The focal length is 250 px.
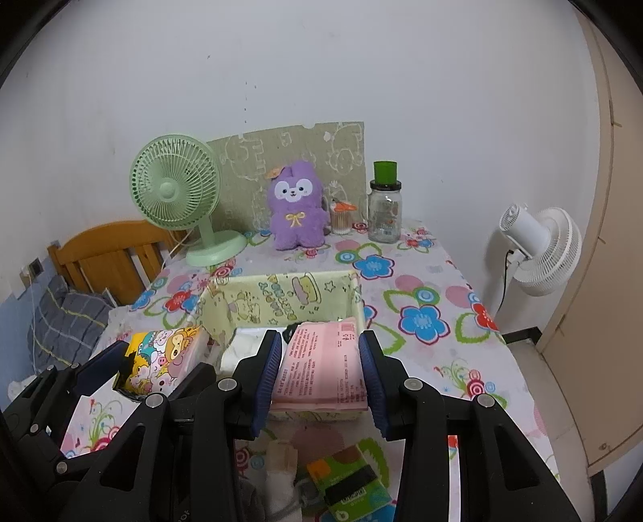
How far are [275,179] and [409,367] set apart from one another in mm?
505

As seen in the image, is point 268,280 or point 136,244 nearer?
point 268,280

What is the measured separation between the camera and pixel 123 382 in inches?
4.25

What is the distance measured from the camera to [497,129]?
19.48 inches

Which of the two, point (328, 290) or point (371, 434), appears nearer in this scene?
point (371, 434)

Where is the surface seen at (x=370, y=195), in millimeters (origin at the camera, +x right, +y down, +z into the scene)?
(115, -179, 528)

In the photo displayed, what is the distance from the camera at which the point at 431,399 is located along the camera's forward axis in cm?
6.7

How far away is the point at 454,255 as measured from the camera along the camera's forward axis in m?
0.737

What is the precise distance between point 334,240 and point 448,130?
451 mm

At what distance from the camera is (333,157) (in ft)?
1.938

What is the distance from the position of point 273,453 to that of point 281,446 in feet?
0.041

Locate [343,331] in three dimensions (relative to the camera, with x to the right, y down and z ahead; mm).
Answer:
(14, 31, 136)

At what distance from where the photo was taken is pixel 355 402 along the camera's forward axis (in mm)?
87

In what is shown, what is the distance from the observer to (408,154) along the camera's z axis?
576 mm

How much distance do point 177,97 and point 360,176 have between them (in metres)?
0.573

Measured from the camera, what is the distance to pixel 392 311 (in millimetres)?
375

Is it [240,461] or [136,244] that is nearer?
[240,461]
